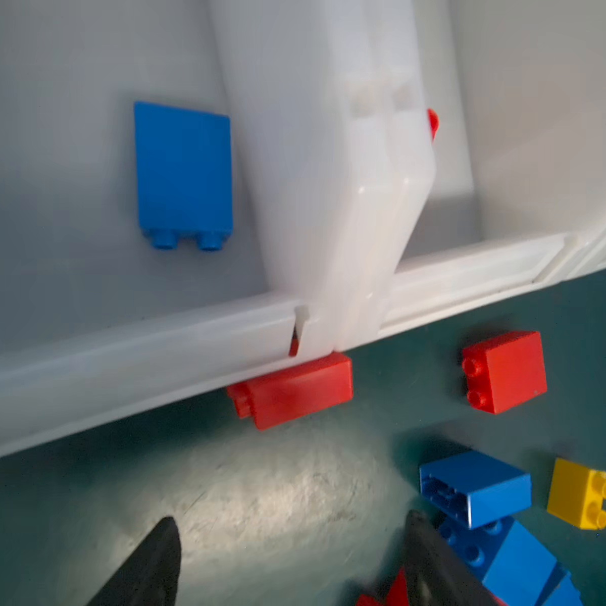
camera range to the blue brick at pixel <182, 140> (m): 0.116
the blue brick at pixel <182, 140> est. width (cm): 3.1
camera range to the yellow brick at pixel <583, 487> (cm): 19.5
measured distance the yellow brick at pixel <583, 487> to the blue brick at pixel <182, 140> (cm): 26.5
